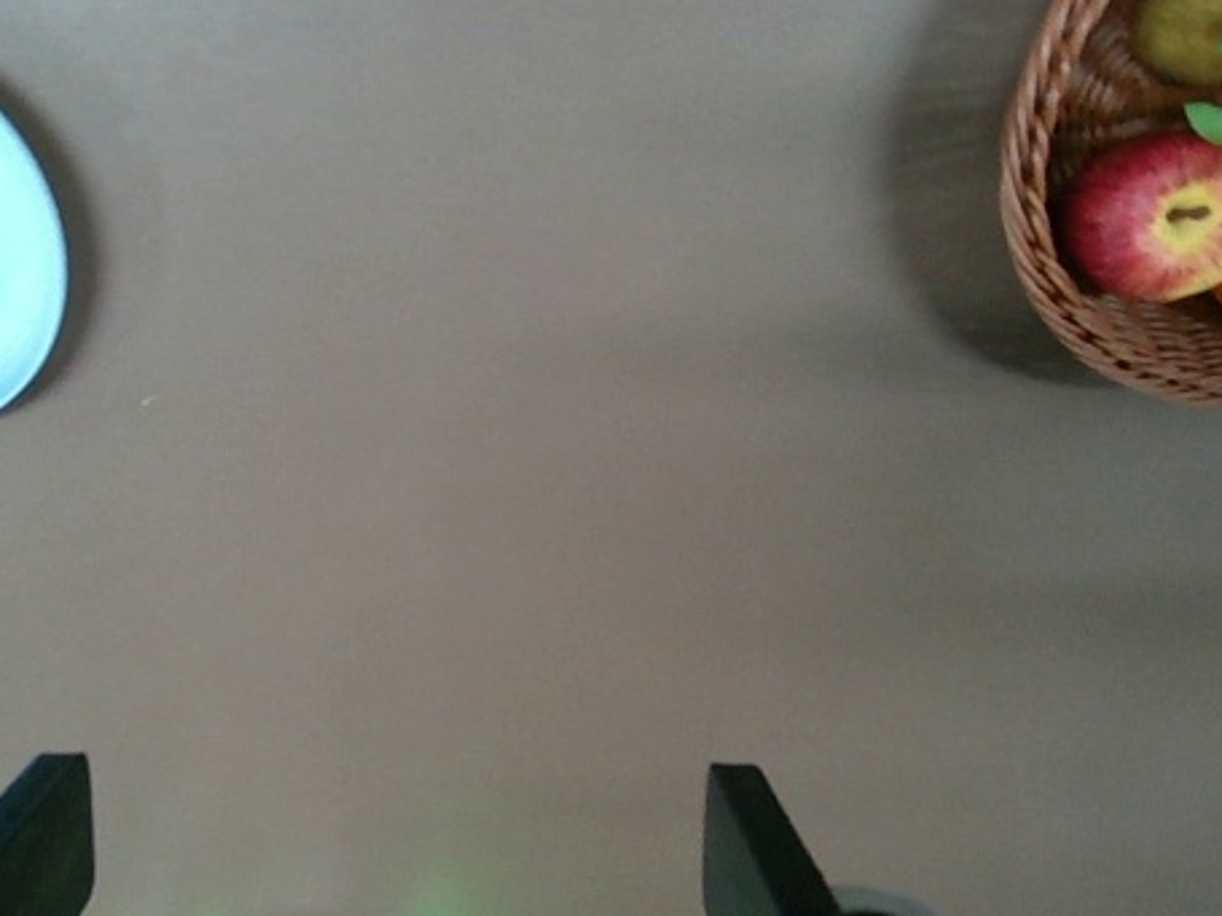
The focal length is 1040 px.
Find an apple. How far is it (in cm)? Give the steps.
Pixel: (1164, 216)
Endpoints: (1164, 132), (1164, 302)
Apparent span = 302 - 132 = 170 px
True span ≈ 7.0 cm
Distance from the camera = focal length × true span / apparent span = 1040 × 7.0 / 170 = 42.8 cm
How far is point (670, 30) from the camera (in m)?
0.473
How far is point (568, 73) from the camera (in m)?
0.482
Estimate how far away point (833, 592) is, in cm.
57.2
